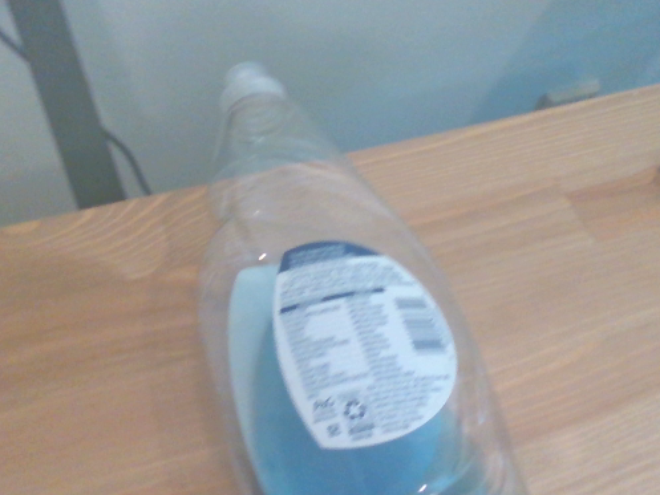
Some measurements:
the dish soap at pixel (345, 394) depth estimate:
27.6 cm
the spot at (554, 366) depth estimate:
35.3 cm
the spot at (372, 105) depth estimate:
86.2 cm
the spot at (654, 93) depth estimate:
45.7 cm
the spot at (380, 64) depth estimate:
81.4 cm
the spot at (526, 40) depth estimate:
86.1 cm
